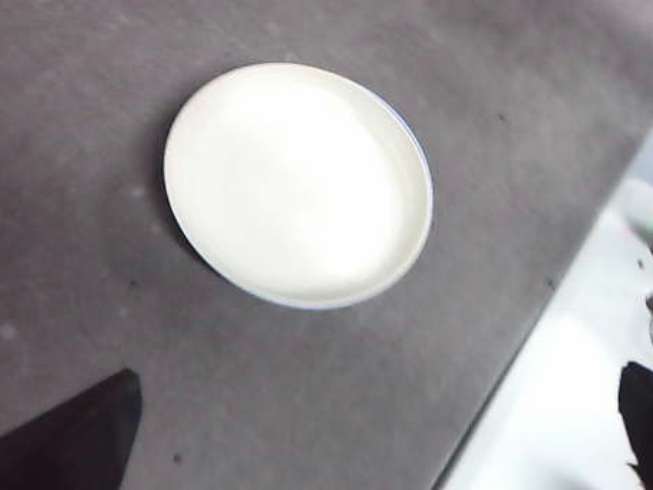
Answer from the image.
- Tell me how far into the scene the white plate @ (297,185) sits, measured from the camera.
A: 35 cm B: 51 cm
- B
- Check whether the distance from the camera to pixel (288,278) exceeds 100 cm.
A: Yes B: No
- B
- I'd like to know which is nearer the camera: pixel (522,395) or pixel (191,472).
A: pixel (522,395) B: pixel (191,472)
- B
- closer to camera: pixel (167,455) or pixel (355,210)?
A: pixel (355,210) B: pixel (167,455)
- B
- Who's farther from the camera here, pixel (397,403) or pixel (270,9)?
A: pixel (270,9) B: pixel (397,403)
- A
